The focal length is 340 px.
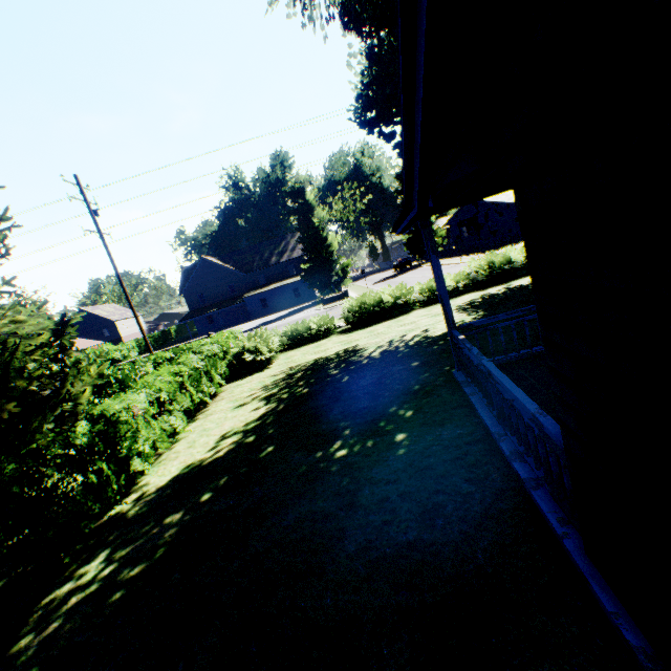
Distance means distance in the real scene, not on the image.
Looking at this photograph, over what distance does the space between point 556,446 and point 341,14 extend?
18.1 m

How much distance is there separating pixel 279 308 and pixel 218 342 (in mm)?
34776

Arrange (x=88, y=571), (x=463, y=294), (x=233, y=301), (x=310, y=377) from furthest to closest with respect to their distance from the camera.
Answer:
(x=233, y=301) → (x=463, y=294) → (x=310, y=377) → (x=88, y=571)

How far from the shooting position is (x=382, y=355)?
11.3 meters

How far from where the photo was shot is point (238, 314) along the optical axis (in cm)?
5406

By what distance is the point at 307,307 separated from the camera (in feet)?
130

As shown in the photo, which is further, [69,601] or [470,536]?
[69,601]

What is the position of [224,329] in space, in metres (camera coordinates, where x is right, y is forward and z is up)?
(-15.51, 47.03, 0.81)

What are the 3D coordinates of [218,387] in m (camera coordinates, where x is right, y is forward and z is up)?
(-4.61, 13.23, -2.05)

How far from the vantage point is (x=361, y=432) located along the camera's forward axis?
664cm

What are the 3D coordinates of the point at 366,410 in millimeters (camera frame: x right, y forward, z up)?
(695, 7543, -1685)

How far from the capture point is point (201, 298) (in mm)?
53656

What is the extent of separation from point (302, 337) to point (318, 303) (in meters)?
23.6

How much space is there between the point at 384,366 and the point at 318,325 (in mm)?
7951

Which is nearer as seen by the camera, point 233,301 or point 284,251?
point 233,301

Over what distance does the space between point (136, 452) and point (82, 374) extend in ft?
6.95

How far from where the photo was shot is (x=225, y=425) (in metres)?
9.45

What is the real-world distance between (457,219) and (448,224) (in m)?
2.09

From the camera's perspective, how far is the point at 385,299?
58.3 feet

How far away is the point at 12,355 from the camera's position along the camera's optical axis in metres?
6.07

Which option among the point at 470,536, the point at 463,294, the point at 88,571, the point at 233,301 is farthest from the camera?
the point at 233,301

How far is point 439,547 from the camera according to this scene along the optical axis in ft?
11.9

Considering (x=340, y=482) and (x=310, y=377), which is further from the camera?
(x=310, y=377)
